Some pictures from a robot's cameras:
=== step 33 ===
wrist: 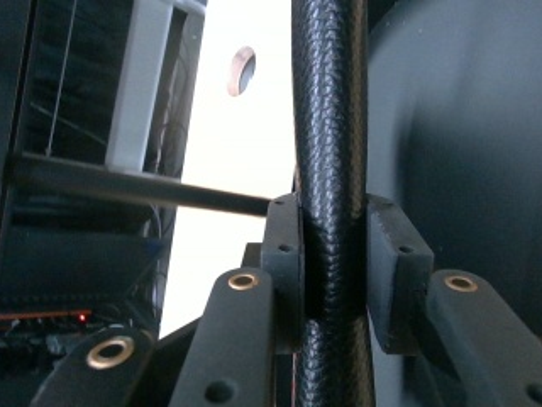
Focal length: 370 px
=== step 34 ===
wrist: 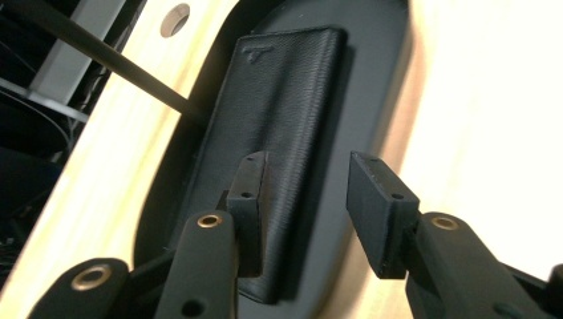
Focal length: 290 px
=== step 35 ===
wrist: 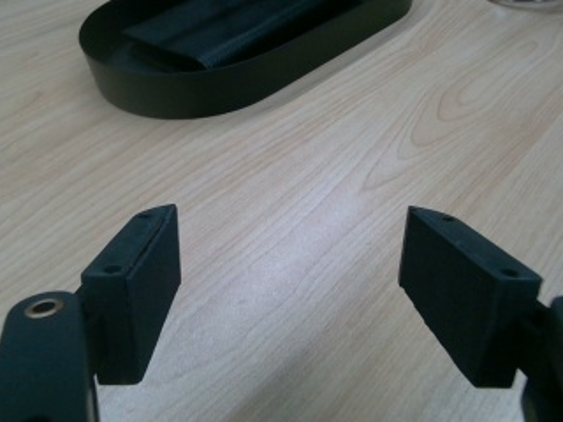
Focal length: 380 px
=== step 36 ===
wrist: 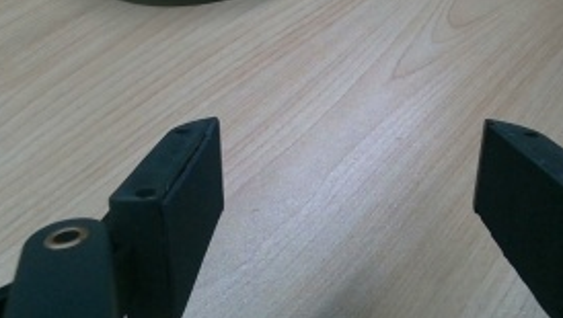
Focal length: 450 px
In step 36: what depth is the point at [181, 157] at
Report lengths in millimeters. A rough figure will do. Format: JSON {"estimate_mm": 84}
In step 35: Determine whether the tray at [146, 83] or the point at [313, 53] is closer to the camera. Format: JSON {"estimate": "tray at [146, 83]"}
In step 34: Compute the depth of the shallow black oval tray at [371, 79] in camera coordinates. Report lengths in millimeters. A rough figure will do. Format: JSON {"estimate_mm": 198}
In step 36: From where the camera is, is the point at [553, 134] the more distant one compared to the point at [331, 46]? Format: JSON {"estimate": false}
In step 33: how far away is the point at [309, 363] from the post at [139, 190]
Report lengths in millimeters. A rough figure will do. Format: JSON {"estimate_mm": 107}
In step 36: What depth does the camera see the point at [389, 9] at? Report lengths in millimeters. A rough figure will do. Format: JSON {"estimate_mm": 217}
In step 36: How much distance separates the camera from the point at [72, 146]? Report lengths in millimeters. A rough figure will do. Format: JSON {"estimate_mm": 185}
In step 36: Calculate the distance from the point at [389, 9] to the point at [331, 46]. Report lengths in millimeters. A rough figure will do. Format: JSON {"estimate_mm": 40}
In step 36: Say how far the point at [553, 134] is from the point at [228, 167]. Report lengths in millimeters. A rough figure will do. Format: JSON {"estimate_mm": 125}
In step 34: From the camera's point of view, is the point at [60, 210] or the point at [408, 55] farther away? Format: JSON {"estimate": "point at [60, 210]"}
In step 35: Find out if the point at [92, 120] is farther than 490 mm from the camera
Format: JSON {"estimate": false}
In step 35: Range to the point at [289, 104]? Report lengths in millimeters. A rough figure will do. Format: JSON {"estimate_mm": 242}
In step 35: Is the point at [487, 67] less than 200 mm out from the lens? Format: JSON {"estimate": false}
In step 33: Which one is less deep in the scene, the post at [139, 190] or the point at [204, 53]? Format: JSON {"estimate": "post at [139, 190]"}
